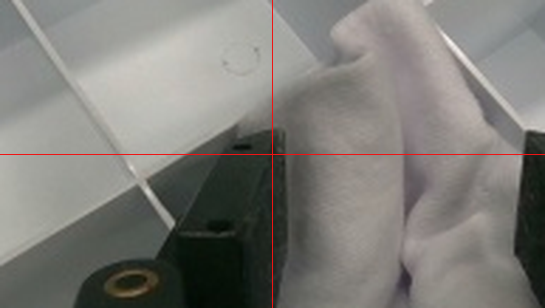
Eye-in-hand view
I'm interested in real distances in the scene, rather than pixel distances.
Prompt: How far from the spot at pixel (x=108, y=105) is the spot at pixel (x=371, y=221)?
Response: 13.9 centimeters

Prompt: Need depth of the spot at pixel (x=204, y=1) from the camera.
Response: 26.6 centimeters

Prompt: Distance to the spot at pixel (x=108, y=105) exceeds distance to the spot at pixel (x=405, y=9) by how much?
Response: 9.2 centimeters

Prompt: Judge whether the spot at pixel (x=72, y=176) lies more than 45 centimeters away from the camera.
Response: No

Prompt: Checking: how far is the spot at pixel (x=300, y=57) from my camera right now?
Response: 25.6 centimeters

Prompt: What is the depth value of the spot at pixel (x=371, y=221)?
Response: 14.3 centimeters

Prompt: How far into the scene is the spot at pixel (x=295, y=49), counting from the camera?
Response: 25.8 centimeters

